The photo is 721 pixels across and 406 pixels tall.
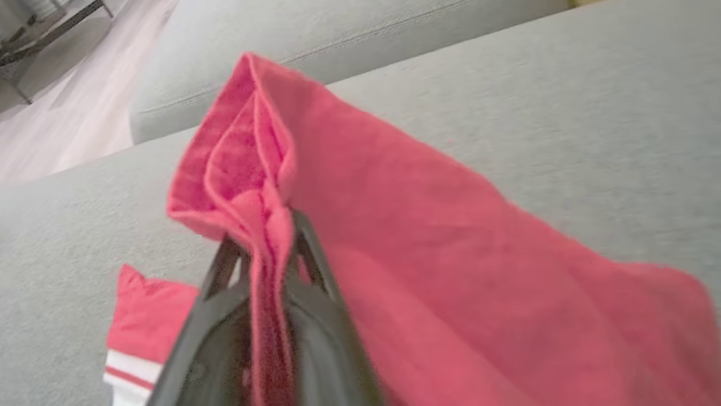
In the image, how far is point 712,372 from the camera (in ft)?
0.544

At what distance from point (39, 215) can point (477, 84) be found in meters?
0.404

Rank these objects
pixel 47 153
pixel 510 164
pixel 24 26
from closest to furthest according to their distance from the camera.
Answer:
1. pixel 510 164
2. pixel 47 153
3. pixel 24 26

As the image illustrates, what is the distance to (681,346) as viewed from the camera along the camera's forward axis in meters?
0.164

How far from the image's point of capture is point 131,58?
1.711 m

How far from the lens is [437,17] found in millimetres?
510

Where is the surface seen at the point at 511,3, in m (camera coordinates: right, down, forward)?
(0.151, -0.203, 0.511)

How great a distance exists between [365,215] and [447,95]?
216 mm

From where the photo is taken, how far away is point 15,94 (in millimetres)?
1965

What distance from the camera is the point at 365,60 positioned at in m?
0.526

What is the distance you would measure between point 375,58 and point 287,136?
1.425 ft

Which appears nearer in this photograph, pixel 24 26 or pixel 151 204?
pixel 151 204

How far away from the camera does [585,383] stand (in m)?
0.139

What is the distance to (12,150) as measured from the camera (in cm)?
151.7

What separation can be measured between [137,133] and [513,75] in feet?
1.589

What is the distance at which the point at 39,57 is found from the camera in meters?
2.265

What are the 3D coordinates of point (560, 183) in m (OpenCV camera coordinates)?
(0.094, -0.010, 0.249)

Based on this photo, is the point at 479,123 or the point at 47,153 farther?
the point at 47,153

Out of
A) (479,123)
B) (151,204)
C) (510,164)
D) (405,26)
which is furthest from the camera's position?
(405,26)

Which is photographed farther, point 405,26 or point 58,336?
point 405,26

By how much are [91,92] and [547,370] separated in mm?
1875

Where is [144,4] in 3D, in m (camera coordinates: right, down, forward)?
(-1.062, -0.994, 2.171)

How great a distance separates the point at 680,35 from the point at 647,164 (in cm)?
11.4
